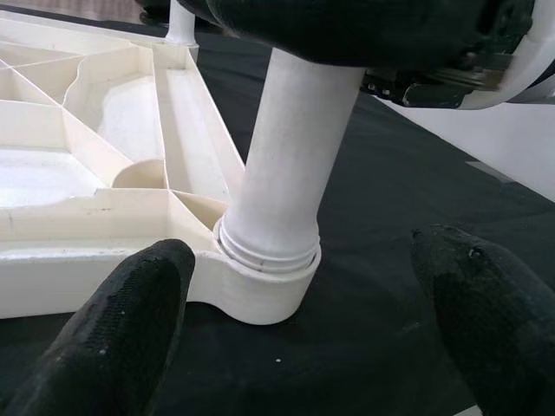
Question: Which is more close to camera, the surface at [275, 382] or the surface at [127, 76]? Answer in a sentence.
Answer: It's the surface at [275, 382].

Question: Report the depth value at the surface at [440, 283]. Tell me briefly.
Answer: 8.2 centimeters, roughly.

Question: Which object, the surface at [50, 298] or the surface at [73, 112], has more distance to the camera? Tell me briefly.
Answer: The surface at [73, 112], by depth.

